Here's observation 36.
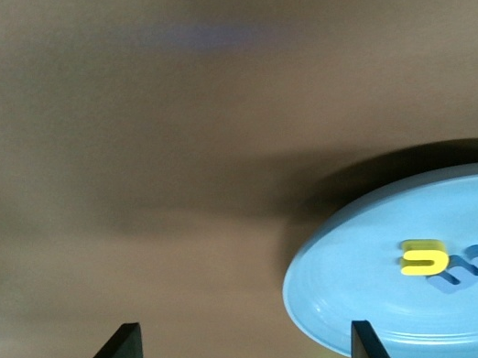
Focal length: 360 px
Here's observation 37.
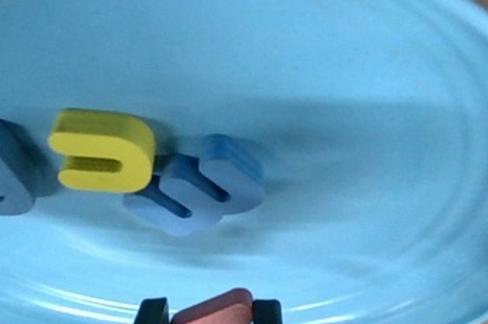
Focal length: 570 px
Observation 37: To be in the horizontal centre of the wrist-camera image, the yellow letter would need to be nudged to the right.
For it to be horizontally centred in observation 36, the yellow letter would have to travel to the left.
